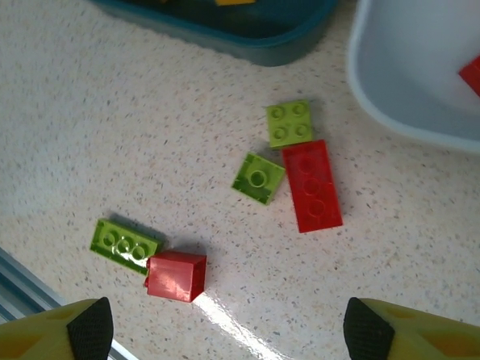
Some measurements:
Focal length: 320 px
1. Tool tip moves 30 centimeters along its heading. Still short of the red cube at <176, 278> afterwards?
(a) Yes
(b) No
(b) No
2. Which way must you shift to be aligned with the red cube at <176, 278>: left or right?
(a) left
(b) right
(a) left
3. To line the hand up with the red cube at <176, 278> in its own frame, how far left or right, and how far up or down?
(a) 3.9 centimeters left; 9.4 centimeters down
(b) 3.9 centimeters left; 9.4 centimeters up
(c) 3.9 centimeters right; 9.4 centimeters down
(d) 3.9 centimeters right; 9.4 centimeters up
(a) 3.9 centimeters left; 9.4 centimeters down
